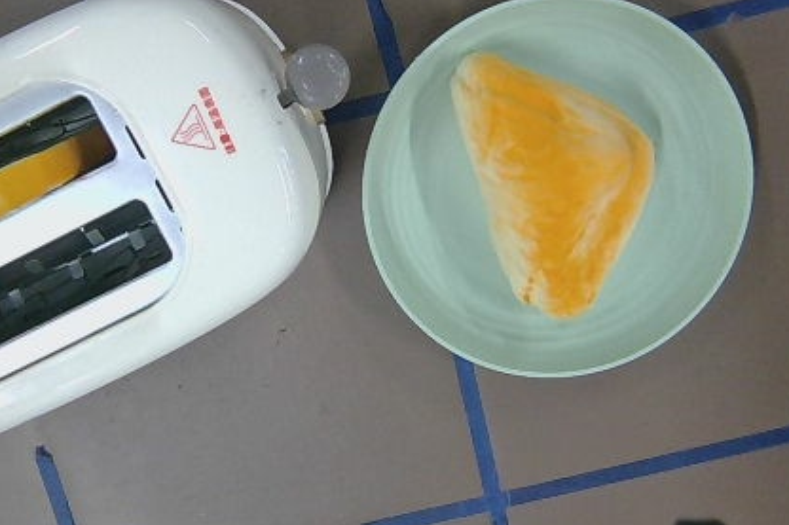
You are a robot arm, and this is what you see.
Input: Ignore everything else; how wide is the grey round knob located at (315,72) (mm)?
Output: roughly 23mm
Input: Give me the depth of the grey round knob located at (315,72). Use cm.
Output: roughly 33cm
